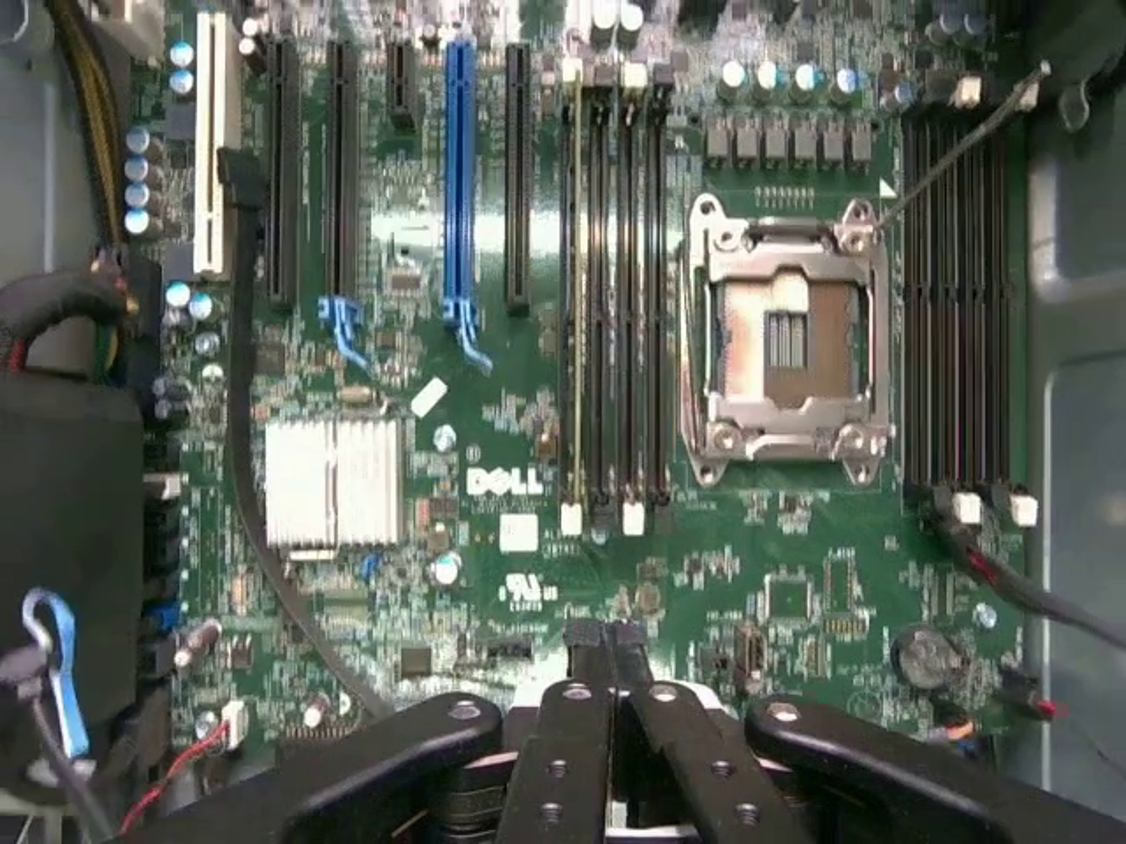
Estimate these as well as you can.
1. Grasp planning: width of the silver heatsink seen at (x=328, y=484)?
Around 4.6 centimeters.
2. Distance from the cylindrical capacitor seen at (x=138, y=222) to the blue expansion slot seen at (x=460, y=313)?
Around 11.3 centimeters.
